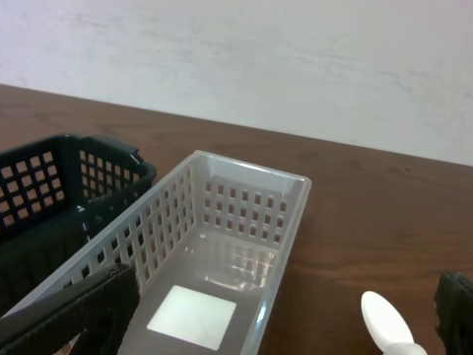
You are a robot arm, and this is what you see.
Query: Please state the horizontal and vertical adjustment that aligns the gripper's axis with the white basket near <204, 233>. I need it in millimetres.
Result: 89 millimetres to the left, then 132 millimetres down
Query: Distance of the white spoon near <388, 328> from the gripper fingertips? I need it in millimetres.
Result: 225 millimetres
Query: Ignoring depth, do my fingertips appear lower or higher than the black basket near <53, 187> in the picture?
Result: lower
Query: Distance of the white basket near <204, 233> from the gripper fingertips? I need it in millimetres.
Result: 274 millimetres
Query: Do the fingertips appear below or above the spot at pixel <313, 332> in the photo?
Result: above
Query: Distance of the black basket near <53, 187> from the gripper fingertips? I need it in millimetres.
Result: 341 millimetres
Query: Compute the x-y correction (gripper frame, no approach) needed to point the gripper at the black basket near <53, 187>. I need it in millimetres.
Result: 244 millimetres to the left, then 79 millimetres down
